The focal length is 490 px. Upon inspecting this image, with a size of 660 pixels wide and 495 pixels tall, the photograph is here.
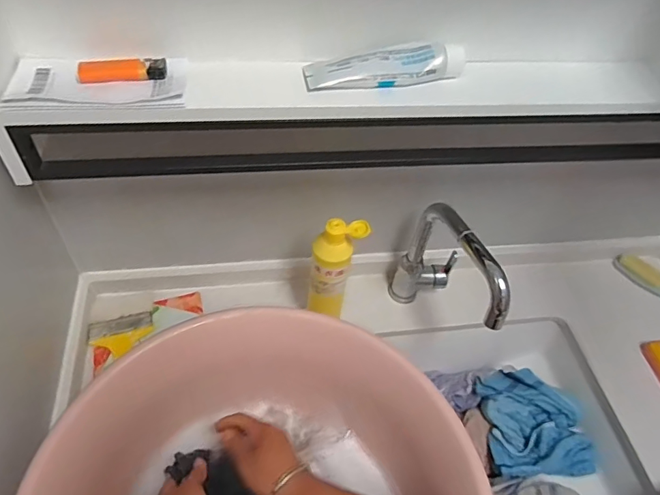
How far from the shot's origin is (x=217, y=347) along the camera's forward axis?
0.577 m

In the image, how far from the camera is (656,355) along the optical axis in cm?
77.7

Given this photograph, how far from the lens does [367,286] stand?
0.847 m

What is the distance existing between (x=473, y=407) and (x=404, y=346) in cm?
16.5

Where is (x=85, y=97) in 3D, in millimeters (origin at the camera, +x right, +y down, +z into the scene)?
(-225, -138, 441)

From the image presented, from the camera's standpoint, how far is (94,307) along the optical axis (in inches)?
29.00

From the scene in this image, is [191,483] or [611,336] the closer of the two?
[191,483]

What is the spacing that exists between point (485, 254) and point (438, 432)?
21.2 cm

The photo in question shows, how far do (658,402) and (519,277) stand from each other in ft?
0.998

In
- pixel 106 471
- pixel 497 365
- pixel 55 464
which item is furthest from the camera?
pixel 497 365

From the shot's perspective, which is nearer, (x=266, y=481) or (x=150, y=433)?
(x=266, y=481)

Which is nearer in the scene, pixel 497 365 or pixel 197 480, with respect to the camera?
pixel 197 480

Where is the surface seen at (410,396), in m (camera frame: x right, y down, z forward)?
(0.088, 0.163, 0.536)

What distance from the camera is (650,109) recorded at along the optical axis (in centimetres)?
50.9

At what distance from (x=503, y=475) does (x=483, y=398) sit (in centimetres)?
12.1

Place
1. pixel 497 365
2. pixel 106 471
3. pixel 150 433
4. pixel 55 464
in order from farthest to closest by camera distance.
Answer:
pixel 497 365 → pixel 150 433 → pixel 106 471 → pixel 55 464

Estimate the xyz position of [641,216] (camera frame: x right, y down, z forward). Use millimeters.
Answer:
(544, -54, 864)

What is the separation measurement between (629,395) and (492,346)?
0.870 feet

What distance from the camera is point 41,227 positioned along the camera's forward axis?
60.7 cm

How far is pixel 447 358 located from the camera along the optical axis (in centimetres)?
90.1

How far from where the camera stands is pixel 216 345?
57.4cm

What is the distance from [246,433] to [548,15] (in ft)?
2.084

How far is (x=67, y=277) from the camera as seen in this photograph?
0.686 m
